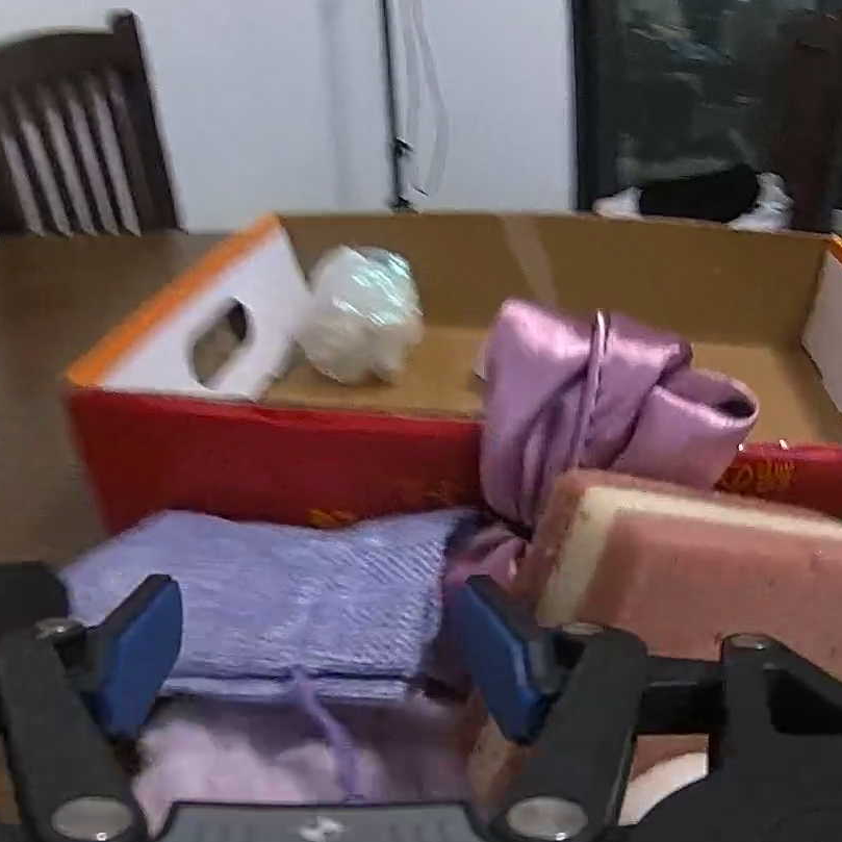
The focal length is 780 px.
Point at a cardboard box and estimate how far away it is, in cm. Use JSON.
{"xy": [374, 460], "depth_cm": 23.2}
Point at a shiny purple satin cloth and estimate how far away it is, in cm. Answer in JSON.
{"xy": [613, 387], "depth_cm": 16.1}
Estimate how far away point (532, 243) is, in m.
0.406
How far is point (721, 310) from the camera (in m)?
0.385
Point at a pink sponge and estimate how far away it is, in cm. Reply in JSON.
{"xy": [719, 572], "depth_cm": 12.4}
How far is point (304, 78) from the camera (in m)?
1.689
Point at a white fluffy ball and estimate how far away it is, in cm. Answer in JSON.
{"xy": [359, 314], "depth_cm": 36.2}
